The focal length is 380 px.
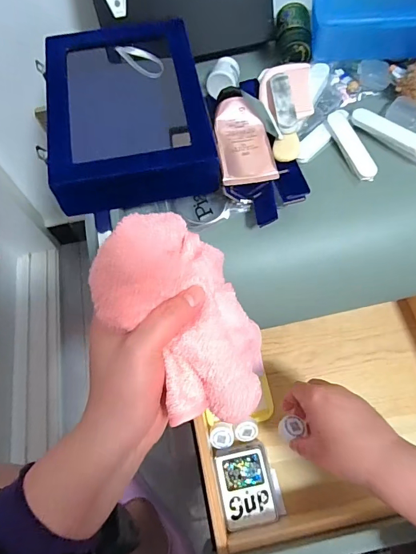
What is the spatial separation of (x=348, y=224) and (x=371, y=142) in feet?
0.294

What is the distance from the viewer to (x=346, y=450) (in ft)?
1.062

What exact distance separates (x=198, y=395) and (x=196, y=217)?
0.638 ft

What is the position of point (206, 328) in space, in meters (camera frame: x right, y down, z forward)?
(-0.001, 0.035, 0.260)

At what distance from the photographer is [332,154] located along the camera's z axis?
41.3cm

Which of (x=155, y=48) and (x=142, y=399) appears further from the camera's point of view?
(x=155, y=48)

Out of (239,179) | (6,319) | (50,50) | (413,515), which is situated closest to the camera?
(413,515)

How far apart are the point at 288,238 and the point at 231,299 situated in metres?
0.131

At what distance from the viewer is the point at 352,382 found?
0.504 meters

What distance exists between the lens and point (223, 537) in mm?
388

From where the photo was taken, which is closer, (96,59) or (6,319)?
(96,59)

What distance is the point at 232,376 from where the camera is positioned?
264 mm

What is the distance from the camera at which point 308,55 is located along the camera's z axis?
0.448 m

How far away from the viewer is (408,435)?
48.0cm

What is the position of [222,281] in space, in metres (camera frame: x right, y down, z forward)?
(0.011, 0.003, 0.304)

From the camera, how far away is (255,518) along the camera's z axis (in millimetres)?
422

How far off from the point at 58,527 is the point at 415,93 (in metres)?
0.507

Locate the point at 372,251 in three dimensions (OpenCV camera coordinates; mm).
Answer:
(181, -29, 423)

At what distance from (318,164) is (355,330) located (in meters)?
0.237

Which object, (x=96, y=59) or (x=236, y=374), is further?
(x=96, y=59)

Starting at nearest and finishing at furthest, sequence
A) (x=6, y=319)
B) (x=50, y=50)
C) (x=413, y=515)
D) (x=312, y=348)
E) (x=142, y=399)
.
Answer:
(x=142, y=399)
(x=413, y=515)
(x=50, y=50)
(x=312, y=348)
(x=6, y=319)

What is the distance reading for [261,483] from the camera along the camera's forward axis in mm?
437

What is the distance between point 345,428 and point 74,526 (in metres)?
0.228
